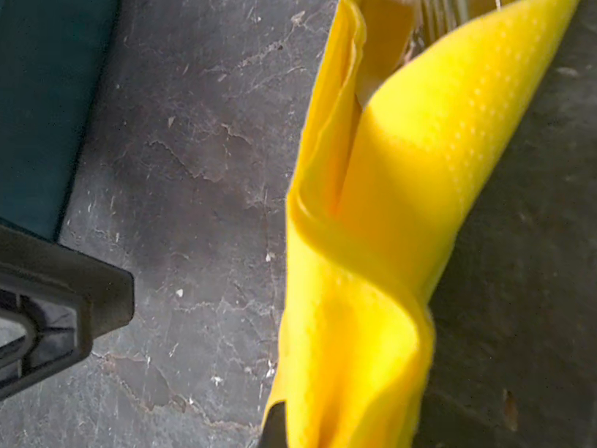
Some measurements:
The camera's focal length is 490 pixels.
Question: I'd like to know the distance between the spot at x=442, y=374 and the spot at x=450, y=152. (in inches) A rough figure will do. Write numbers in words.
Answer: two inches

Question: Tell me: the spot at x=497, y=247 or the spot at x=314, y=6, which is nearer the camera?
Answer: the spot at x=497, y=247

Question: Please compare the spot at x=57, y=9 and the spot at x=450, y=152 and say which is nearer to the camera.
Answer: the spot at x=450, y=152

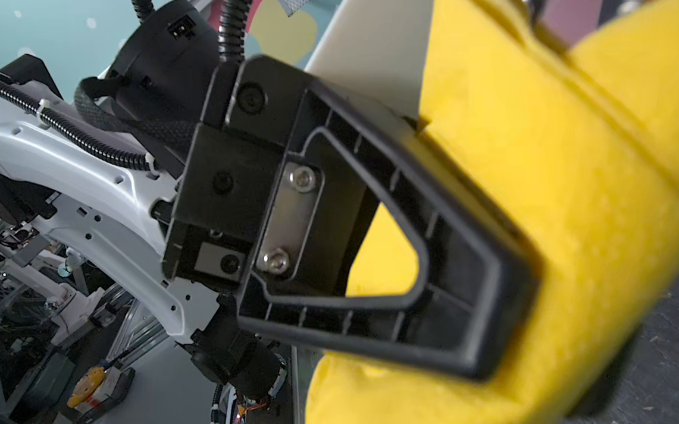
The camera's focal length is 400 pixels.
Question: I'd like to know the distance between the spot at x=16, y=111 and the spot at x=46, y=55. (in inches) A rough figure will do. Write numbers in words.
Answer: sixteen inches

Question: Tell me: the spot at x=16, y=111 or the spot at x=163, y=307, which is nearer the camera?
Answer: the spot at x=16, y=111

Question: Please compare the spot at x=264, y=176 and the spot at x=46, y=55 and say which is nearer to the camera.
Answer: the spot at x=264, y=176

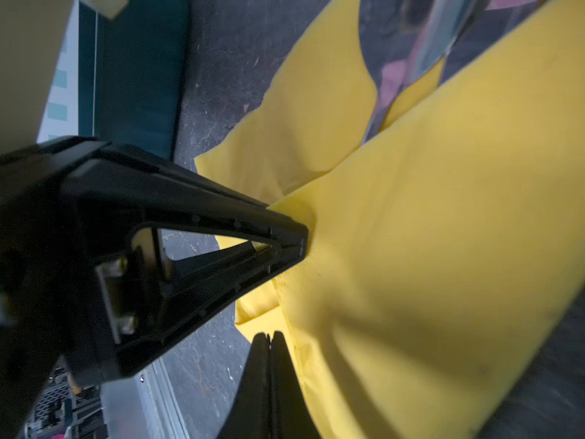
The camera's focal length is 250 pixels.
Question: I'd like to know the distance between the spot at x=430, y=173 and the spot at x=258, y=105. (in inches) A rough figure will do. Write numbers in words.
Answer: four inches

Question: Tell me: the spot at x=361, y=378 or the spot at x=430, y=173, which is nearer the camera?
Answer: the spot at x=430, y=173

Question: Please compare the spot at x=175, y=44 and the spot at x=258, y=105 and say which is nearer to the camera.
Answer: the spot at x=258, y=105

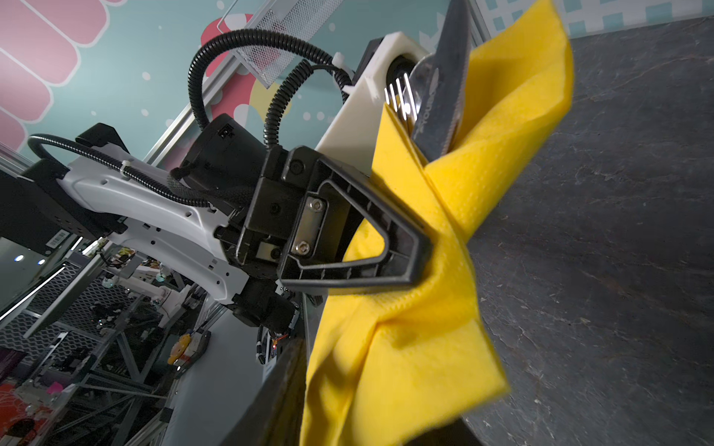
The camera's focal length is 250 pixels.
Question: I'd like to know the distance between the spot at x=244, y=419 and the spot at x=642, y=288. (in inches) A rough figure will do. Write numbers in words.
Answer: twelve inches

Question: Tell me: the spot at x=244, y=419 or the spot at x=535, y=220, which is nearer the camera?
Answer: the spot at x=244, y=419

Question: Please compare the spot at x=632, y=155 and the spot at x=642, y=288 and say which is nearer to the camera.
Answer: the spot at x=642, y=288

